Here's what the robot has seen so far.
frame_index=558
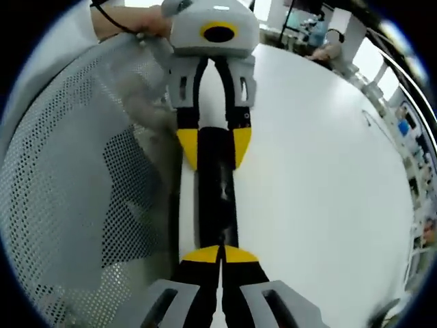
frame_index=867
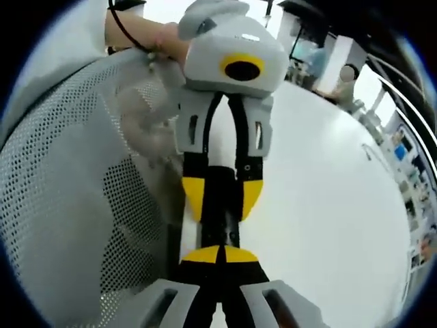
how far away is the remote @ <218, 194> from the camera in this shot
roughly 15.4 centimeters

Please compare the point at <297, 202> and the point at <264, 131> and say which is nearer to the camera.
the point at <264, 131>

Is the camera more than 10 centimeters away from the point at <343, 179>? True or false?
true

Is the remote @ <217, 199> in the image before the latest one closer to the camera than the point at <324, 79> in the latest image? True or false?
true

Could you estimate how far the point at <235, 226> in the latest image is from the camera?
roughly 14.1 centimeters

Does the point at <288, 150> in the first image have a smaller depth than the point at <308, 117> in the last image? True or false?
true

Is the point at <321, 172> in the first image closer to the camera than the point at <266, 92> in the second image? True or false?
false

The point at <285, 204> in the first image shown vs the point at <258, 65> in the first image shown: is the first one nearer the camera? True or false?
true

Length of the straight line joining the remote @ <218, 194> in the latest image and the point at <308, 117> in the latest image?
roughly 39.2 centimeters

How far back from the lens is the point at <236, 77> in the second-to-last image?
roughly 12.0 centimeters

